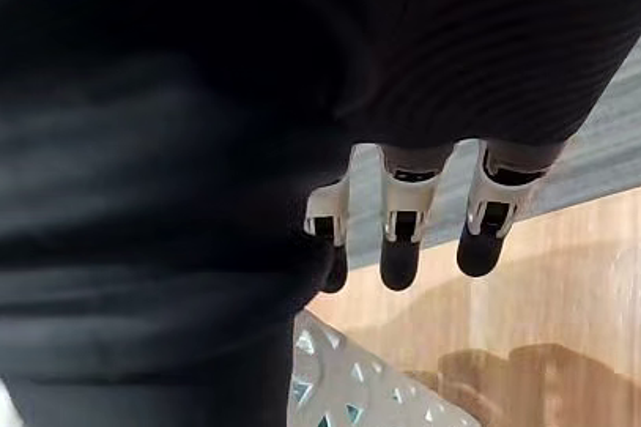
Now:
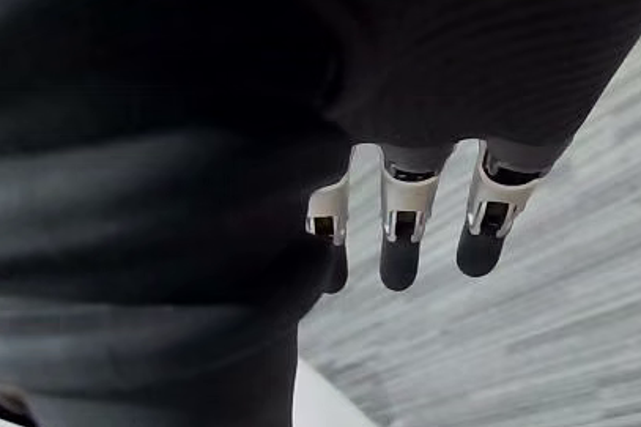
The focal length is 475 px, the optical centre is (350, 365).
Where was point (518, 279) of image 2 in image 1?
hidden
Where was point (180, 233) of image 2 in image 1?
on the gripper
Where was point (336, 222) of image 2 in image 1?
on the gripper
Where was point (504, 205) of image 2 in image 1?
on the gripper
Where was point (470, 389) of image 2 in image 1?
hidden
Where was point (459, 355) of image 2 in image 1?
hidden
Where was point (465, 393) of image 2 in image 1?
hidden
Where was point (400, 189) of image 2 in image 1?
on the gripper
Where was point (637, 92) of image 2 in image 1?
out of view
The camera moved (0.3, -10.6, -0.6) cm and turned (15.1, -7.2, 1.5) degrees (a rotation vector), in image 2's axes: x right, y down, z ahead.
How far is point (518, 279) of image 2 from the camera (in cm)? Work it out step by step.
In image 1: hidden, so can't triangulate
Depth by eye ~ 98.5 cm
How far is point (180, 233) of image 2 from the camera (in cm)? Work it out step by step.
In image 1: it moves with the camera, so can't triangulate
Depth by eye ~ 4.5 cm
